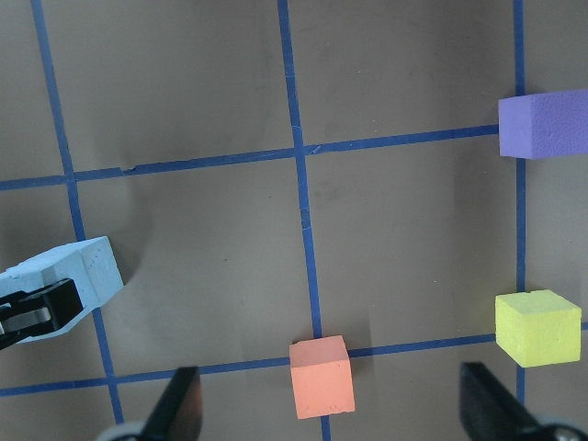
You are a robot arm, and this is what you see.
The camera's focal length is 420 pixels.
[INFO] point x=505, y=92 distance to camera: 17.4 inches
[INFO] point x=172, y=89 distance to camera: 17.0 inches
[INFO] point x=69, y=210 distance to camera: 17.8 inches
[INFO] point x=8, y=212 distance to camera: 17.8 inches
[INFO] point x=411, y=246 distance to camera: 18.5 inches
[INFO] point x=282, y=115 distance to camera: 17.3 inches
